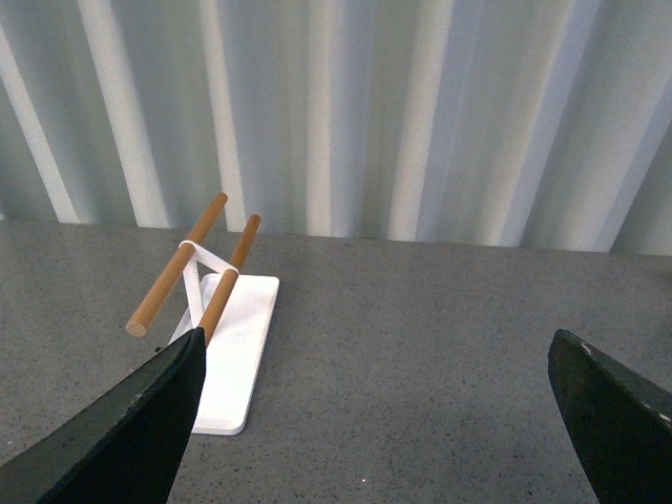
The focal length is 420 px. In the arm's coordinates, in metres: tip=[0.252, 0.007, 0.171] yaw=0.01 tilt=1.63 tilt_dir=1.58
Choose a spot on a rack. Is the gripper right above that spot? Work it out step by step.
Rack: at (215, 315)
Going straight down, the gripper lands: below the picture
Error right in the picture ≈ -0.104 m
Error up in the picture ≈ 0.210 m
Picture right, in the arm's axes = (cos(yaw), sin(yaw)) = (cos(0.01), sin(0.01)) = (1.000, 0.010)
Picture up, in the arm's axes = (-sin(yaw), cos(yaw)) = (-0.010, 1.000)
Move = error right × picture right + error up × picture up = -0.104 × (1.000, 0.010) + 0.210 × (-0.010, 1.000) = (-0.106, 0.209) m
Goal = tip + move = (0.252, 0.007) + (-0.106, 0.209) = (0.146, 0.216) m
Distance to move = √((-0.106)² + 0.209²) = 0.234 m
Lined up (within 0.02 m)? 0.234 ≥ 0.02, so no
